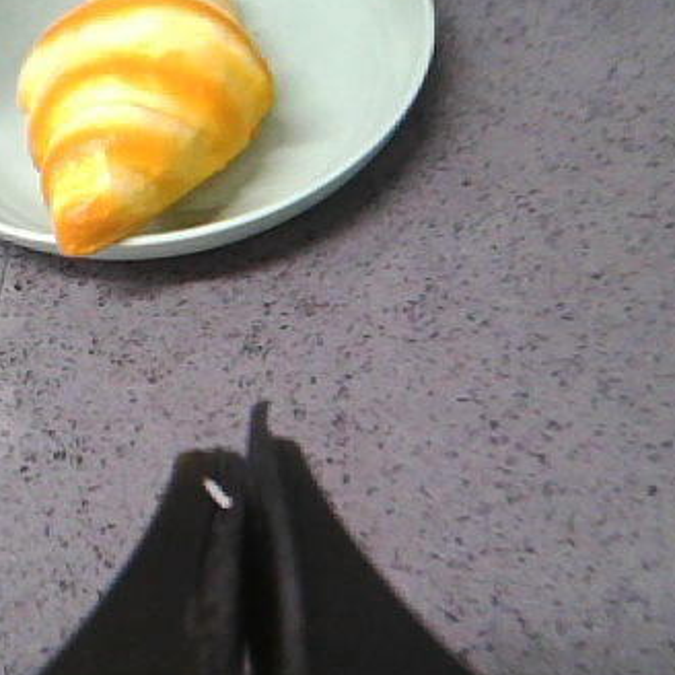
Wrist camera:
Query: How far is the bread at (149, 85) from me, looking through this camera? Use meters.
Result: 0.299 m.
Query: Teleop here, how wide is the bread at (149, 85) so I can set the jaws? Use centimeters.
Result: 7.8 cm.
